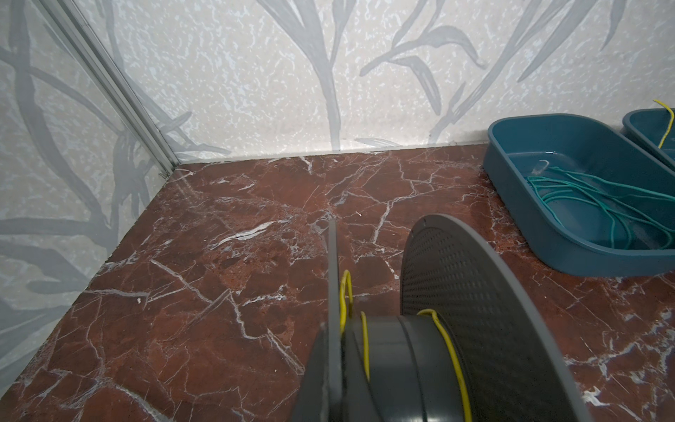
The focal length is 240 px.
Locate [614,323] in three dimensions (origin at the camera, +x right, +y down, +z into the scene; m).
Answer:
(0.284, 0.109, 0.242)

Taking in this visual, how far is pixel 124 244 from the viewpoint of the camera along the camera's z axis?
1.274 ft

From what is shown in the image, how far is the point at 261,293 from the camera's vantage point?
30.7 centimetres

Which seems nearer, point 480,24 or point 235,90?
point 480,24

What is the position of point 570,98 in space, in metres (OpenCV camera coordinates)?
(0.430, -0.191, 0.435)

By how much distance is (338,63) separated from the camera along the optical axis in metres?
0.414

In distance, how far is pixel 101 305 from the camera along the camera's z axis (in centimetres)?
32.0

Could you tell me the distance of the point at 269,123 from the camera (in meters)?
0.494

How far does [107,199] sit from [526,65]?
77.4 cm

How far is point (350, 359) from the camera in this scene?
0.251 ft

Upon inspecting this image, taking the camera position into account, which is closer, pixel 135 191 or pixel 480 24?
pixel 480 24

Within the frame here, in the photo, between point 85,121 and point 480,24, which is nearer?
point 480,24

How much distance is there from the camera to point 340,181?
43.0 cm

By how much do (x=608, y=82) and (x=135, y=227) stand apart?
2.811ft

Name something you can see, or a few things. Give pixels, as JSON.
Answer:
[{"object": "grey spool", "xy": [456, 292]}]

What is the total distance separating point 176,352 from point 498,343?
32.3 cm

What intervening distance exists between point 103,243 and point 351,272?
17.88 inches

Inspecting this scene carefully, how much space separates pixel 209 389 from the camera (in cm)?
24.4
